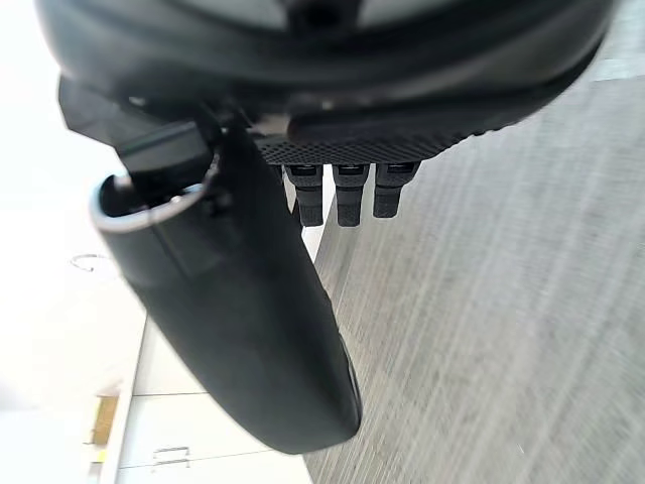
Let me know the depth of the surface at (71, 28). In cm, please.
4.2 centimeters.

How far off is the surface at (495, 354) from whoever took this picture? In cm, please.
It's 70.3 centimeters away.

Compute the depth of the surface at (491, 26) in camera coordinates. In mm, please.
Roughly 43 millimeters from the viewpoint.

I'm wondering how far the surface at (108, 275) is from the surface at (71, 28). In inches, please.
About 71.3 inches, straight-line.

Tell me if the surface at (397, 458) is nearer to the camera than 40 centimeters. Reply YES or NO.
NO

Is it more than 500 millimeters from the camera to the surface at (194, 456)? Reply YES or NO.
YES

